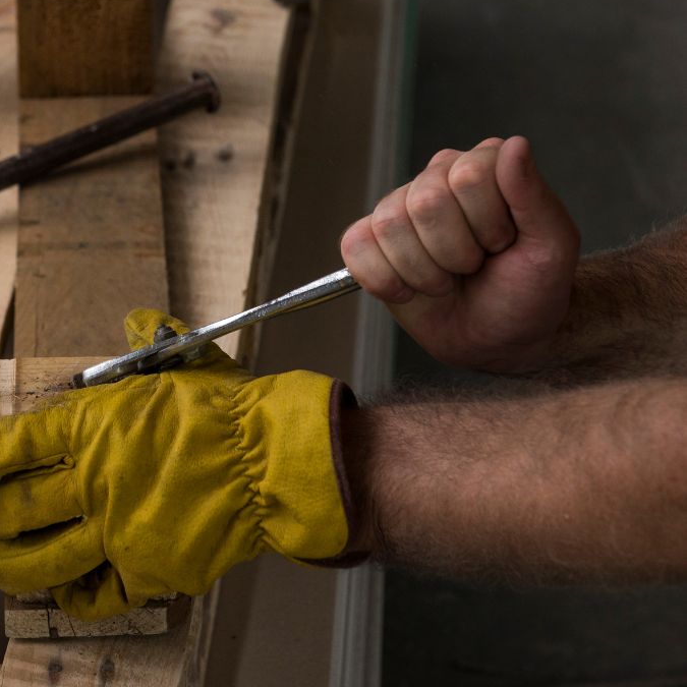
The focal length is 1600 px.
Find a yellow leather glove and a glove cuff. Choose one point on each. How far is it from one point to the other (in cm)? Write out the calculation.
Yellow leather glove: pixel (153, 480), depth ≈ 92.8 cm
Glove cuff: pixel (344, 481), depth ≈ 90.2 cm
Gap in the image plane ≈ 10.9 cm
Depth gap = 92.8 − 90.2 = 2.6 cm
Straight-line distance = √(gap in the image plane² + depth gap²) = √(10.9² + 2.6²) = 11.2 cm
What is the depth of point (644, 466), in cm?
85.0
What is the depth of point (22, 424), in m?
0.939
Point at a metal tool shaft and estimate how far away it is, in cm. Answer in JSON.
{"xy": [216, 331], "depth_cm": 97.6}
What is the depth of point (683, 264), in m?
1.135
